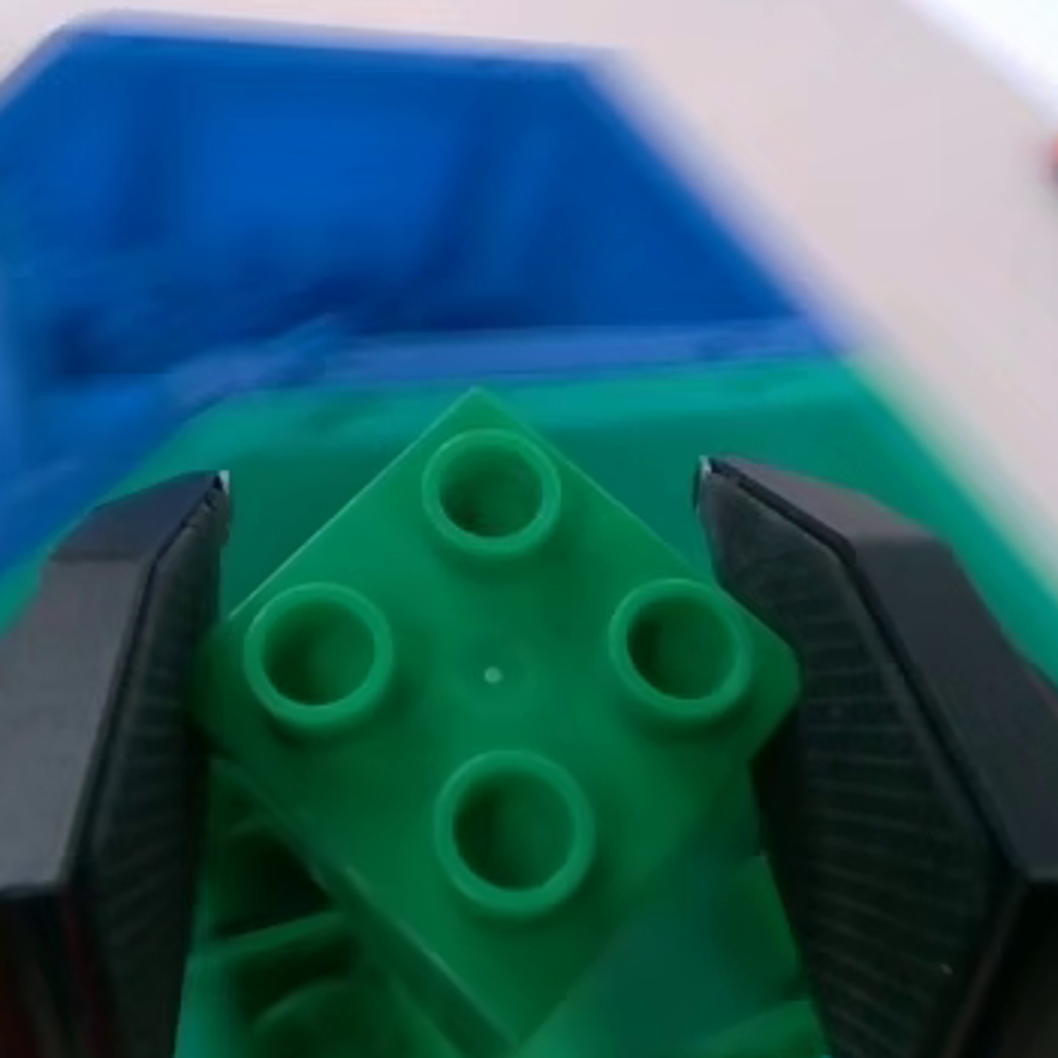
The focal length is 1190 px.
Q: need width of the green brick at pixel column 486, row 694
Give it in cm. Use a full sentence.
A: The green brick at pixel column 486, row 694 measures 3.2 cm across.
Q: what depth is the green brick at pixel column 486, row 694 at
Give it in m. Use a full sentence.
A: The depth of the green brick at pixel column 486, row 694 is 0.077 m.
